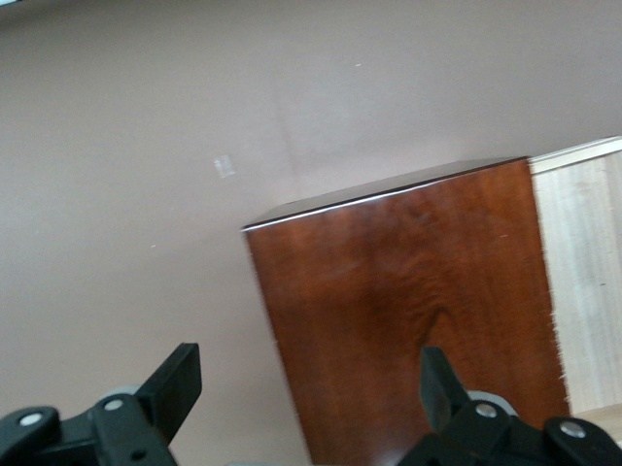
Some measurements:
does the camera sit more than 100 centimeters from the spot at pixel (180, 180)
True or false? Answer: False
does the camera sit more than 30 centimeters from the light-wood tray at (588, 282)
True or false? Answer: True
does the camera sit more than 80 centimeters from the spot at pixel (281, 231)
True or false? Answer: False
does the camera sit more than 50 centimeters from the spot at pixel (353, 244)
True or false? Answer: False
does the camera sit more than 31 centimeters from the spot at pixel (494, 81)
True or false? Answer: True
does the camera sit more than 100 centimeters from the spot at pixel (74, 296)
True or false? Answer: False
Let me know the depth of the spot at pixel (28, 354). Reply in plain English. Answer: That's 61 centimeters.
